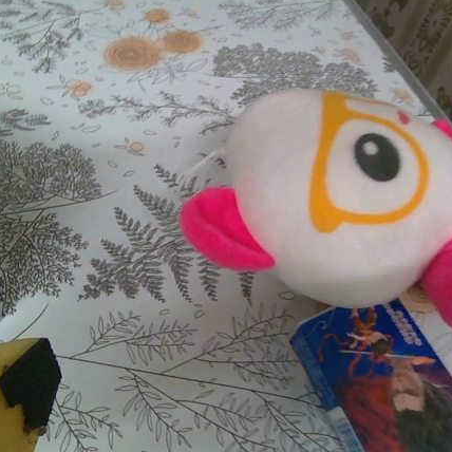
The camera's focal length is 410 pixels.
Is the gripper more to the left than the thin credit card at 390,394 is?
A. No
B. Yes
B
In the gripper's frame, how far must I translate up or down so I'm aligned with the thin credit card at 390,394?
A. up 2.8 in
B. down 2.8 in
B
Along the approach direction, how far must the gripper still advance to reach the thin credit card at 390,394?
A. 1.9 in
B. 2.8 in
A
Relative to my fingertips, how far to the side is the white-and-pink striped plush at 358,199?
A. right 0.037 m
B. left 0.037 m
A
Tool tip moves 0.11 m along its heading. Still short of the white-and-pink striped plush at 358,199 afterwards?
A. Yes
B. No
B
